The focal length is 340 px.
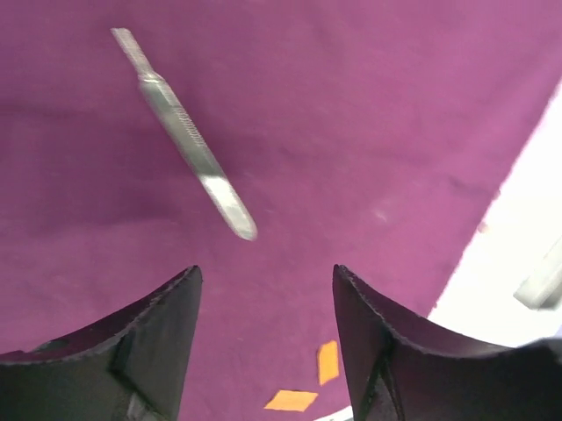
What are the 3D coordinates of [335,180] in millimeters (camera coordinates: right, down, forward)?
(29, -20, 208)

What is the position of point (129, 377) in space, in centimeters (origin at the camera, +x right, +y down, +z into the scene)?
(-3.6, 3.7, 7.7)

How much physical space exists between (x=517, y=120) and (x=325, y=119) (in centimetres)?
17.3

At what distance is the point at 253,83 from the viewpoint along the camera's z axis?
157 mm

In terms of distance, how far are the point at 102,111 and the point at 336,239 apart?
15.8 cm

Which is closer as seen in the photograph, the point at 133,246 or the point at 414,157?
the point at 133,246

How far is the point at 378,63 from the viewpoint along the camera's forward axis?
7.11 inches

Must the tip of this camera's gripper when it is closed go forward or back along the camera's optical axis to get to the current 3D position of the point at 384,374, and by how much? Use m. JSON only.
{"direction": "back", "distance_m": 0.071}

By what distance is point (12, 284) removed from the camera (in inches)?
6.07

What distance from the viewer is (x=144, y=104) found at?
0.463 feet

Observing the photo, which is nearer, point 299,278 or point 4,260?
point 4,260

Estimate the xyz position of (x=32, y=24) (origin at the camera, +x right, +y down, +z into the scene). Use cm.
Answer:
(-8.5, -6.3, 11.4)

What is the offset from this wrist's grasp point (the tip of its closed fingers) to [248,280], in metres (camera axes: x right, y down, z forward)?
(-0.016, 0.018, 0.070)

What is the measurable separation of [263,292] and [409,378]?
0.568 ft

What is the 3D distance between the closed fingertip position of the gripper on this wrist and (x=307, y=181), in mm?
70

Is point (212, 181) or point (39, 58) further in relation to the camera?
point (212, 181)

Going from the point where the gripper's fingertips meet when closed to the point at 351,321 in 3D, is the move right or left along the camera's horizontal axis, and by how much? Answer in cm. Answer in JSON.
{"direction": "right", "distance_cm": 2.9}

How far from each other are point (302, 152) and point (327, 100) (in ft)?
0.10

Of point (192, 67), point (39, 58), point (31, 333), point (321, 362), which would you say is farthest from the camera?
point (321, 362)

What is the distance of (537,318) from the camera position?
556 millimetres

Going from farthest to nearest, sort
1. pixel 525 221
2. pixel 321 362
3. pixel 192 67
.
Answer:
1. pixel 525 221
2. pixel 321 362
3. pixel 192 67

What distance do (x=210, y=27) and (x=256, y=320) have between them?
18.3 cm

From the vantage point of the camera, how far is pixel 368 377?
9.1 cm

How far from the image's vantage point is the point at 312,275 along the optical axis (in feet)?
0.80

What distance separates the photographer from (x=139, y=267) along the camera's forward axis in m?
0.18

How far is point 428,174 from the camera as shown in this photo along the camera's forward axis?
0.796ft

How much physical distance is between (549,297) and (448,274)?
0.806 ft
